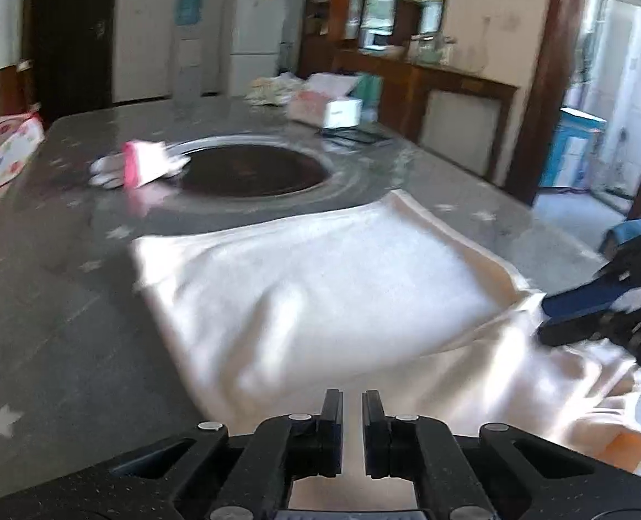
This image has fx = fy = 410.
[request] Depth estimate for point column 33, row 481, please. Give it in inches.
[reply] 5.7 inches.
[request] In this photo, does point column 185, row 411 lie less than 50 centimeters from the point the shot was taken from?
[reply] Yep.
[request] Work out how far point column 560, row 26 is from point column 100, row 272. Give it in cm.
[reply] 239.4 centimeters.
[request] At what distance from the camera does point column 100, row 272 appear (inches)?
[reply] 12.0 inches.
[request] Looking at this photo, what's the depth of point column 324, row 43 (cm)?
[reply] 391.3 centimeters.
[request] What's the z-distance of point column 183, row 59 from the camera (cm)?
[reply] 376.4 centimeters.
